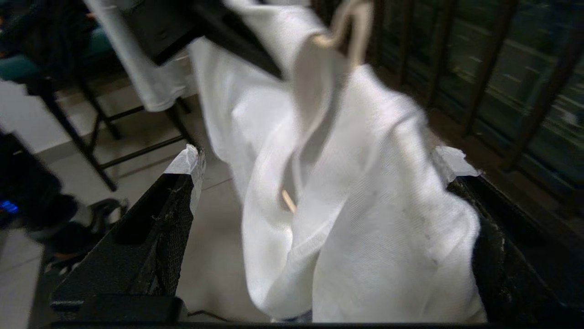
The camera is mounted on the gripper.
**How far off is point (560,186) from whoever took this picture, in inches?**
Estimated at 21.0in.

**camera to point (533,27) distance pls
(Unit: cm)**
Around 48.9cm.

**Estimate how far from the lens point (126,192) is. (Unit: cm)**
Roughly 121.0cm from the viewpoint.

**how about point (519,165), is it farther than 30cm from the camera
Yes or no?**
yes

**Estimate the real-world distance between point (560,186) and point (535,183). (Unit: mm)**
Just about 39mm.

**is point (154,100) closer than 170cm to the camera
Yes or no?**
yes

